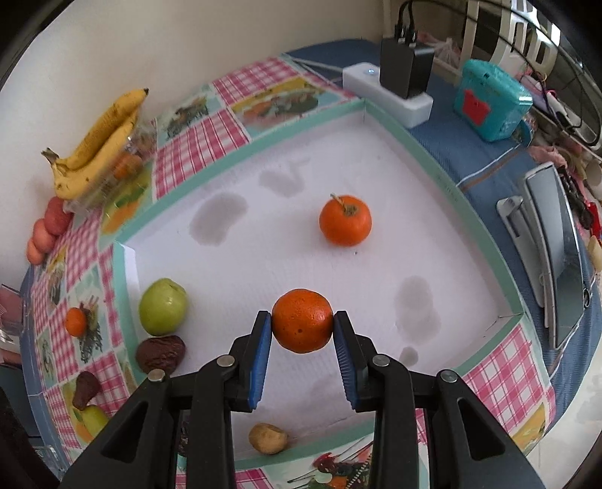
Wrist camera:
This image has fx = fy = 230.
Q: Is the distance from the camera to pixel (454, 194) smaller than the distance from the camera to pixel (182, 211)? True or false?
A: true
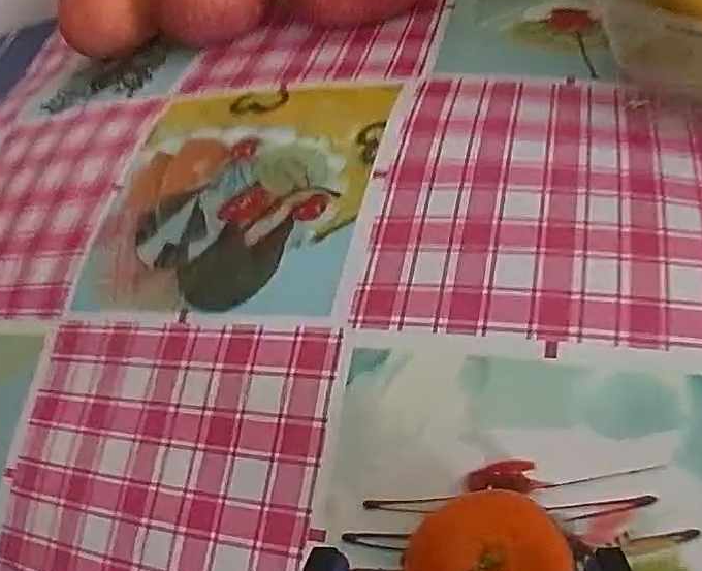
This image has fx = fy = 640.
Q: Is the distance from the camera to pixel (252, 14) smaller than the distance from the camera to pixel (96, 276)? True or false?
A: false
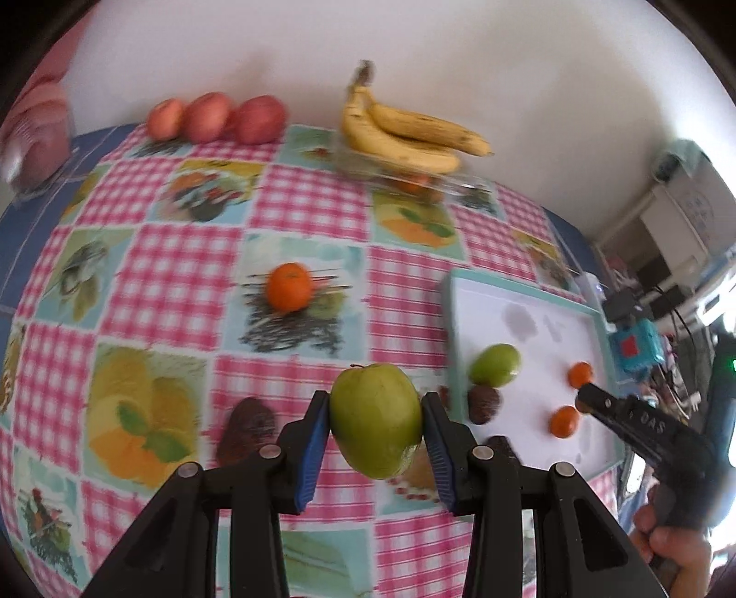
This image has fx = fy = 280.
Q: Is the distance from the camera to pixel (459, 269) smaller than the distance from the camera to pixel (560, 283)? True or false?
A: true
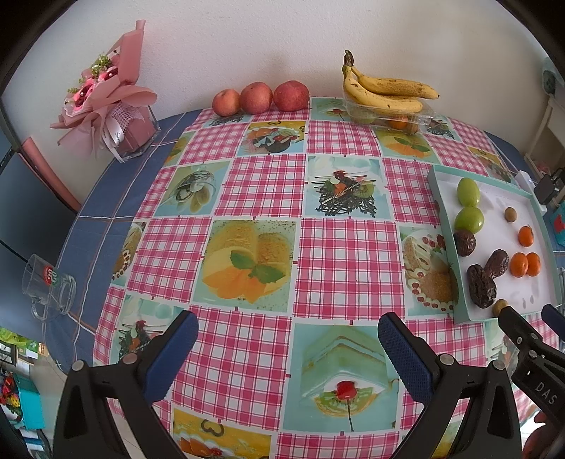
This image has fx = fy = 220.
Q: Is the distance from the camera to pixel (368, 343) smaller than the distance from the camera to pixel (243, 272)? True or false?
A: true
